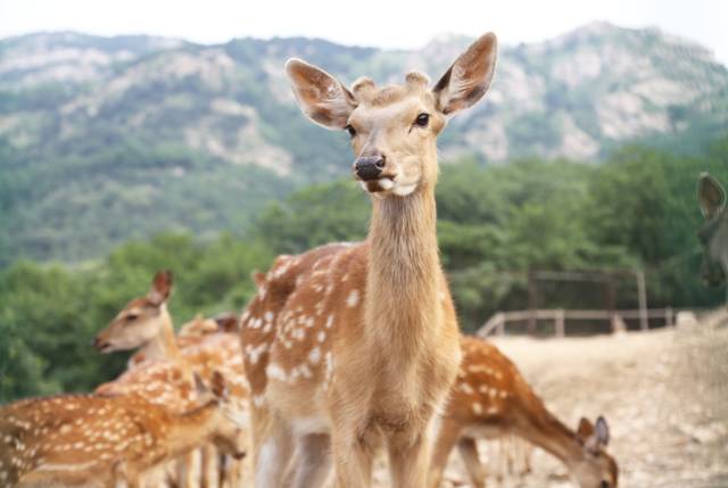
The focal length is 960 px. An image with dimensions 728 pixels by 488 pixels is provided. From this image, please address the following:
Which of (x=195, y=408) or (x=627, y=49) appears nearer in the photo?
(x=627, y=49)

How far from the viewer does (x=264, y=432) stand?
4984mm

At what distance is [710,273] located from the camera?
4.28 meters

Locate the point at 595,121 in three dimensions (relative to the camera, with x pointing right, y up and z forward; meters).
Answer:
(8.28, 4.39, 34.22)

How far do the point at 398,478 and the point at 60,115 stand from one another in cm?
4027

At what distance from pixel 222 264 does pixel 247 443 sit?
78.0 feet

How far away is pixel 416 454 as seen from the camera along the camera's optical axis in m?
4.00

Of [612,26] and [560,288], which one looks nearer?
[612,26]

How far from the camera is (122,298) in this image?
25.6m

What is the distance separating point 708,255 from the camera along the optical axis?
4.38m

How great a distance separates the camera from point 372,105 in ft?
12.7

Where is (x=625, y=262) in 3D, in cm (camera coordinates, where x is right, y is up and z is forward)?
(773, -54, 2834)

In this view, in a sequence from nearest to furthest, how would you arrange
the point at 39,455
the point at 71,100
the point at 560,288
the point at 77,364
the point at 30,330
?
the point at 39,455
the point at 30,330
the point at 77,364
the point at 560,288
the point at 71,100

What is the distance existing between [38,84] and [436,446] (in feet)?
45.9

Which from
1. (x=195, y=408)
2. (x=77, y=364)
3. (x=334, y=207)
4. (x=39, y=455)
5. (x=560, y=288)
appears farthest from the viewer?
(x=560, y=288)

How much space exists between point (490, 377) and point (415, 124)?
3636 mm

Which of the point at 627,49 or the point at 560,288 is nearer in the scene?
the point at 627,49

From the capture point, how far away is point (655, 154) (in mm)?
4262

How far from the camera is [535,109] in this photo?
58.8m

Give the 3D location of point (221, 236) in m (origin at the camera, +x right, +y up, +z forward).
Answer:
(-6.25, 0.35, 41.91)

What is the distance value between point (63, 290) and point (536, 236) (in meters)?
16.8

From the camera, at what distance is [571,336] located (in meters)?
22.3

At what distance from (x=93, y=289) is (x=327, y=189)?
18.6 m
